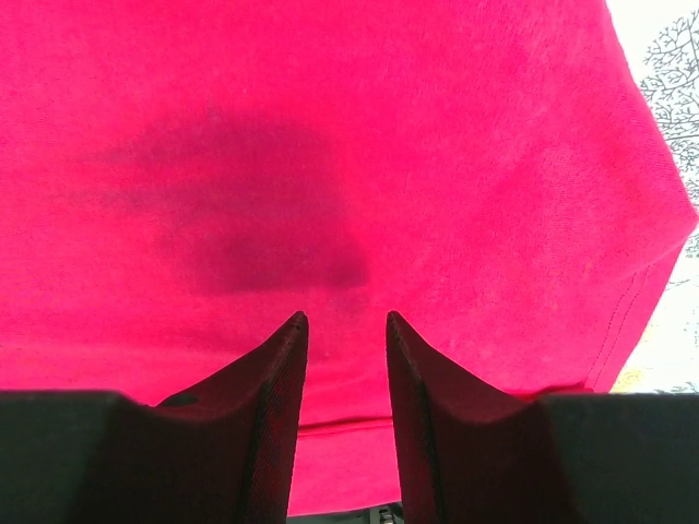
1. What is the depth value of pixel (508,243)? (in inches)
6.4 in
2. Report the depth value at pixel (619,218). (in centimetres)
15.9 cm
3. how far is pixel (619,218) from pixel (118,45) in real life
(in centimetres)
17.2 cm
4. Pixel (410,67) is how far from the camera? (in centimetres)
12.1 cm
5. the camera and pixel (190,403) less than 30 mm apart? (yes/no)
no
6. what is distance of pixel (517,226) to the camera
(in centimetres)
15.9 cm
